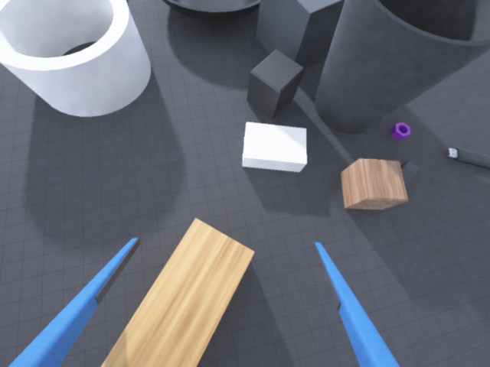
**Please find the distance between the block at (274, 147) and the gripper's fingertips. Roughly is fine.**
8 cm.

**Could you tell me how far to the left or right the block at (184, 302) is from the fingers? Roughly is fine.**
2 cm left.

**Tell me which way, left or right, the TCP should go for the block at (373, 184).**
Right.

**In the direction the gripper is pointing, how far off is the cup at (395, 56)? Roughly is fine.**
3 cm.

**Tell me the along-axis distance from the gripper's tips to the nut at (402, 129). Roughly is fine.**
10 cm.

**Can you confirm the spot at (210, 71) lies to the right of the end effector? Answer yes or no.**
No.

